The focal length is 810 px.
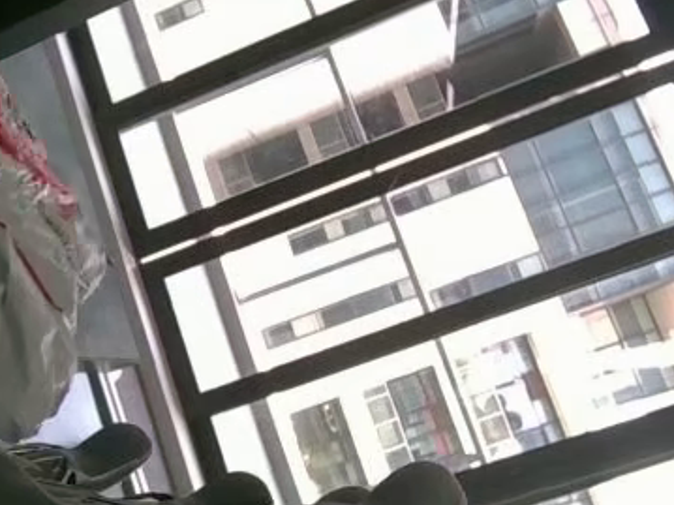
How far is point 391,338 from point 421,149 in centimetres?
62.4

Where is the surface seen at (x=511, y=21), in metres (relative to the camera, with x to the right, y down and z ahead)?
(0.552, -0.744, 2.725)

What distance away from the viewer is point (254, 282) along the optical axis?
2.755 metres

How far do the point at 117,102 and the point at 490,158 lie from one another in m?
1.323

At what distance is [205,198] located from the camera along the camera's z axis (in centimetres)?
282.6

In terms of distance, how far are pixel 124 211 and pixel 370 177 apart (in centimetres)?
87.5

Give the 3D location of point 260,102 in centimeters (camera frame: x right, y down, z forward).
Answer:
(-27.7, -52.3, 283.7)

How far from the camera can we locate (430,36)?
109.01 inches

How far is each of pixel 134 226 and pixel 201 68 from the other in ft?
1.979

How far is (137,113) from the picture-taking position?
2.876 m

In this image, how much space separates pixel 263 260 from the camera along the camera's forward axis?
2759 mm

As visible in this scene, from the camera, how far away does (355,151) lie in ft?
8.937

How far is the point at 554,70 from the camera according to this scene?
265.3 centimetres

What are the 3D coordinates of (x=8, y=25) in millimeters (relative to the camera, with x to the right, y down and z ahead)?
(-194, -134, 462)

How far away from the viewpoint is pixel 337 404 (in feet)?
8.734

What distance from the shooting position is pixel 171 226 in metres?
2.785

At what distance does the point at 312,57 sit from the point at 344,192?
1.606 feet

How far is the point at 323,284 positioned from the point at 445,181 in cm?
52.0
